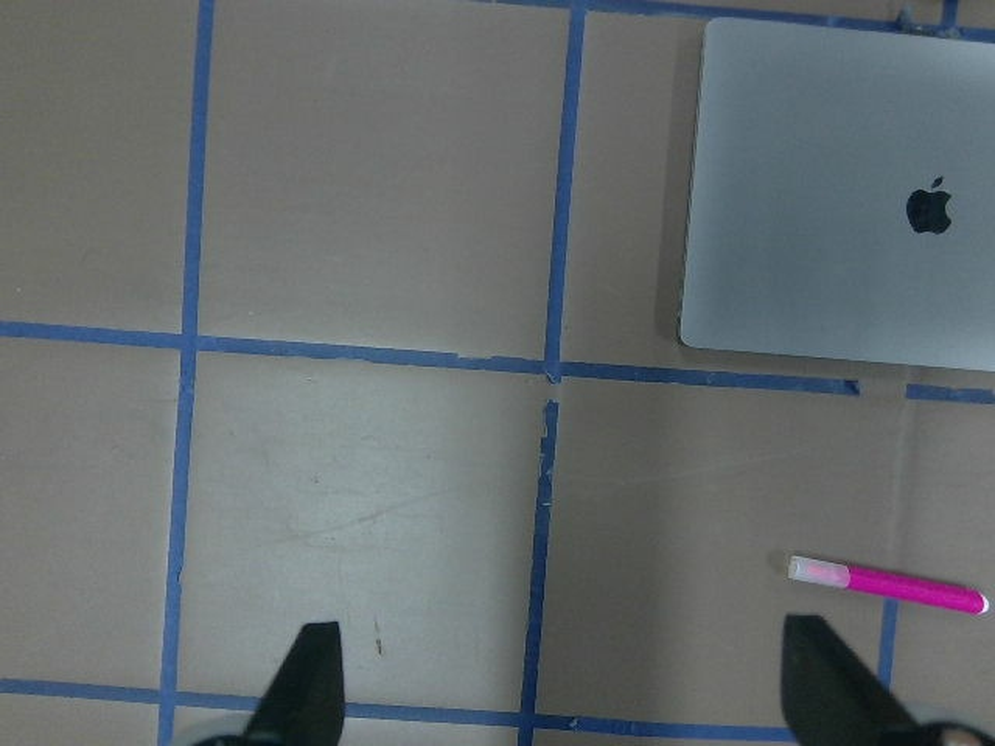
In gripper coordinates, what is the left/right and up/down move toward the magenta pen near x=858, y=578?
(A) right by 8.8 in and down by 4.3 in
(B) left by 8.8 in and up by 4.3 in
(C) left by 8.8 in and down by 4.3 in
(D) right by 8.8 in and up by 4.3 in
A
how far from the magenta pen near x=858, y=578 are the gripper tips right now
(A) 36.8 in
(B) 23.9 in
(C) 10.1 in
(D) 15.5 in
D
